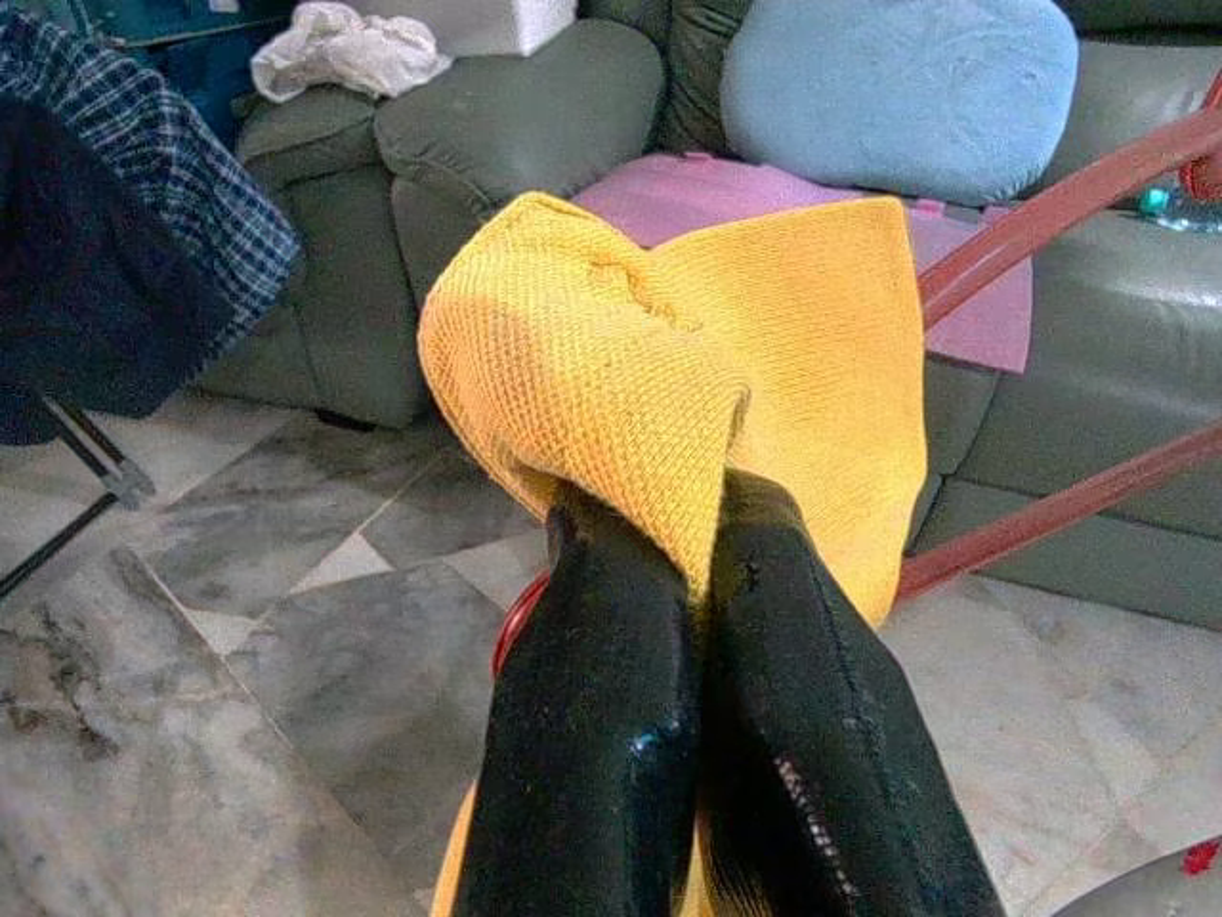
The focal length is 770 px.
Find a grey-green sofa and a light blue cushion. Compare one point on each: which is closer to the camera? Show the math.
Grey-green sofa: pixel (476, 174), depth ≈ 91.1 cm
Light blue cushion: pixel (898, 85), depth ≈ 102.1 cm
Depths: 91.1 < 102.1
Answer: grey-green sofa
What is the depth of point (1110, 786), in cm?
90.2
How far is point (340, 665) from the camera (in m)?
0.978
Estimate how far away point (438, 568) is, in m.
1.101
